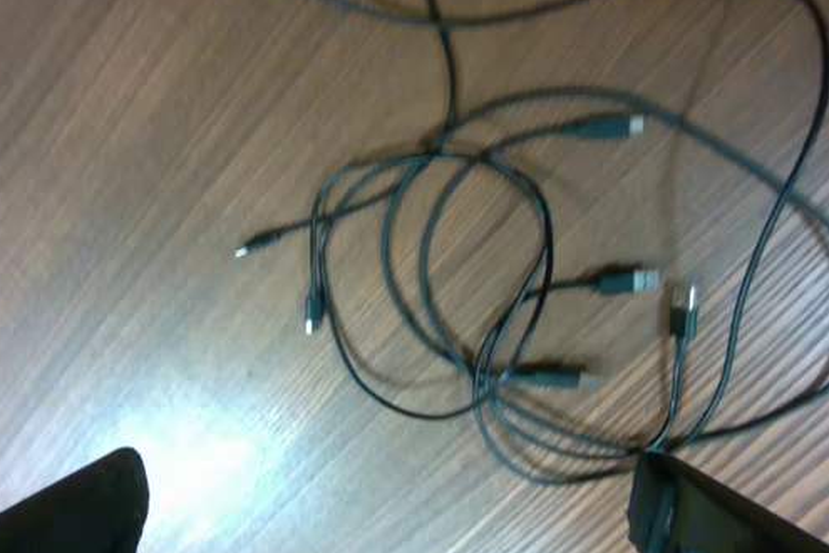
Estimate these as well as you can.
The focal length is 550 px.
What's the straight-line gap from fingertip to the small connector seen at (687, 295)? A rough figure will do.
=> 26cm.
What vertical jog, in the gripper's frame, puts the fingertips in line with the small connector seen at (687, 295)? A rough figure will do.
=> 6cm down.
